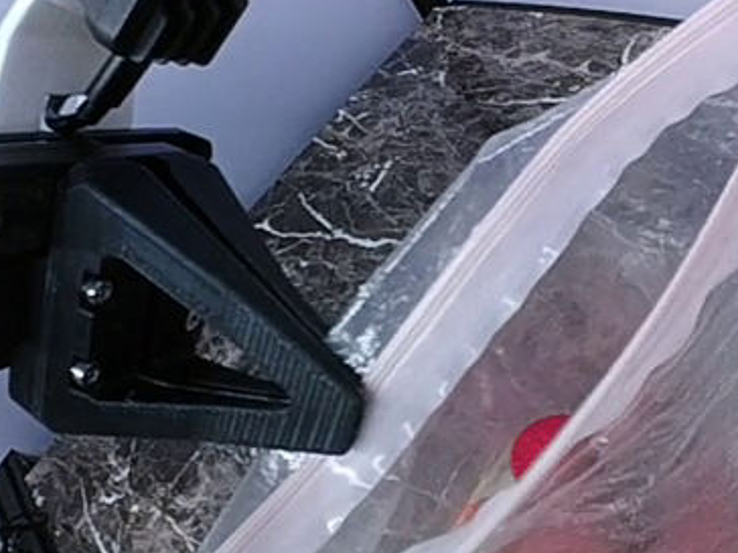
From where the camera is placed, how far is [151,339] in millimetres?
164

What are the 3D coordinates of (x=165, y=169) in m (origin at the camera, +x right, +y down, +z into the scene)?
(-0.048, -0.025, 0.158)

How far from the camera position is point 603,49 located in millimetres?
586

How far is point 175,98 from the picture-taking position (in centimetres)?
66.2

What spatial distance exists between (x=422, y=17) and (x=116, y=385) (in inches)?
29.94

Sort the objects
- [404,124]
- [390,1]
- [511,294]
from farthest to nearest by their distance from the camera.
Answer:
[390,1] > [404,124] > [511,294]

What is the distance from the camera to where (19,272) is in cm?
14.6

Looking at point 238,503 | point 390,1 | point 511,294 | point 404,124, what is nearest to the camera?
point 511,294

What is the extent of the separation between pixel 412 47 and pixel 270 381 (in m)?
0.659

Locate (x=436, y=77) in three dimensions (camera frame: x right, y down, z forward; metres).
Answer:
(0.070, -0.202, 0.687)

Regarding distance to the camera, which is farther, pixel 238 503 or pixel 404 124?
pixel 404 124

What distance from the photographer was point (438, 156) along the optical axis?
2.003ft

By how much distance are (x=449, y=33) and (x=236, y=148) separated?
0.868 feet

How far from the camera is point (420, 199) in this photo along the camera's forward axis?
58.8 centimetres

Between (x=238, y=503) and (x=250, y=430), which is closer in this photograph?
(x=250, y=430)

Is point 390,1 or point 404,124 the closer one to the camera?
point 404,124

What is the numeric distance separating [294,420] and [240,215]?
0.050m

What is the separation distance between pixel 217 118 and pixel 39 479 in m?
0.412

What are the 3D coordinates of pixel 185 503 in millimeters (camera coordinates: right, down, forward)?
(-142, 177, 508)

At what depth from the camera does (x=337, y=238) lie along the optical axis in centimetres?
61.1

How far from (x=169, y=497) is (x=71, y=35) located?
45.0cm

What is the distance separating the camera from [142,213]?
0.458 ft

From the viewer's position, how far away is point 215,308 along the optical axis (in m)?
0.139
